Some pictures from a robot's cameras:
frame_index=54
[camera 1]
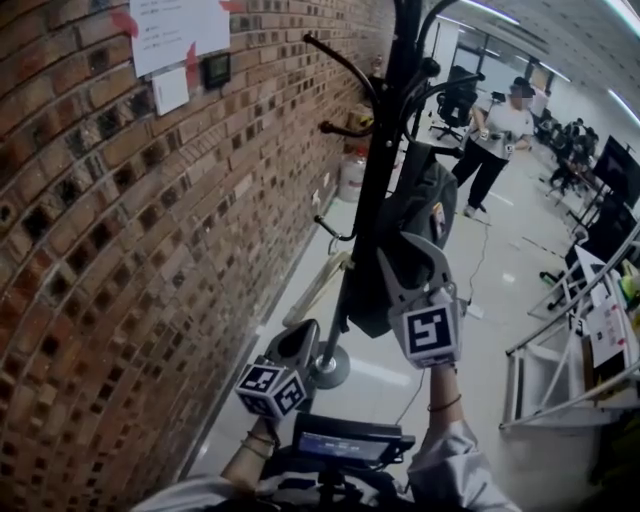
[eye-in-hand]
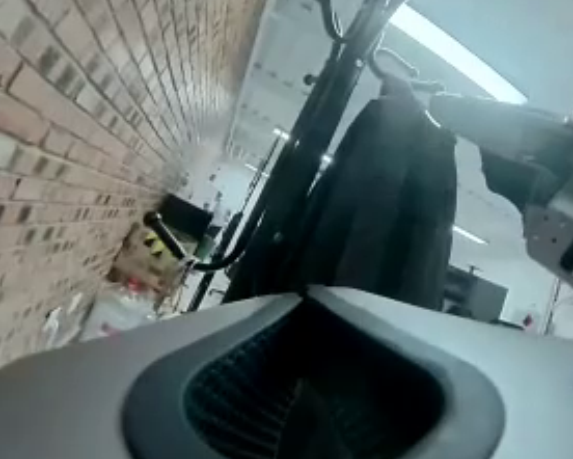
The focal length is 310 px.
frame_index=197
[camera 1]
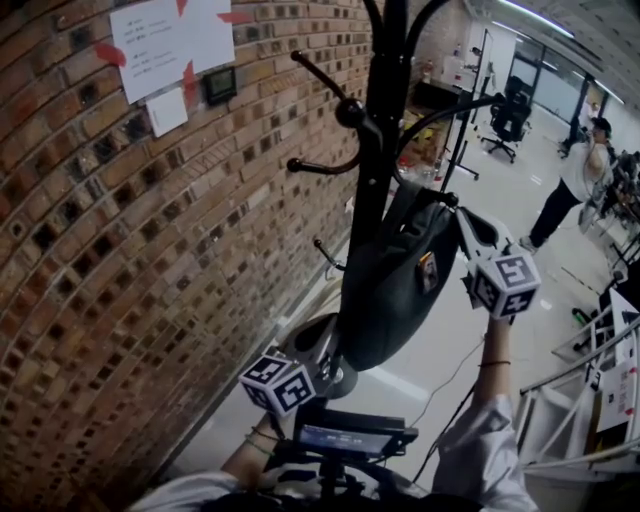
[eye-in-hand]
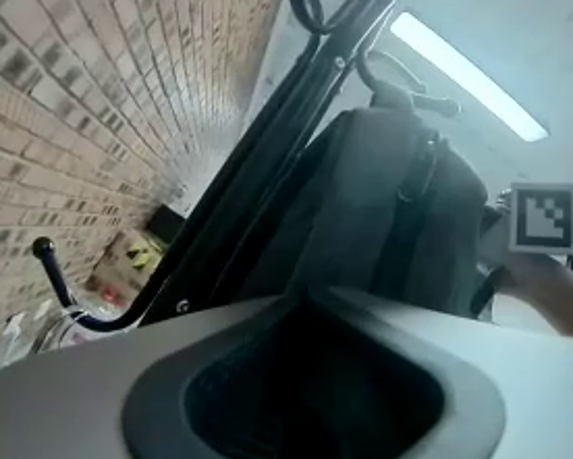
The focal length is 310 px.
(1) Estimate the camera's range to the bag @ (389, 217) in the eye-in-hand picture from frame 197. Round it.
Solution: 14 cm
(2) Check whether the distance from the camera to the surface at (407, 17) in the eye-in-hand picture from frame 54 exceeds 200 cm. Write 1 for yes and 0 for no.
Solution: 0
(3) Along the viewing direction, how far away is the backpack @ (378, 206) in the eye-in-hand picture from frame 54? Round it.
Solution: 25 cm
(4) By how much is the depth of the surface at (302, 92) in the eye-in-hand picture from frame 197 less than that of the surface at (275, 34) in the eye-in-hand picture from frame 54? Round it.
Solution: 224 cm
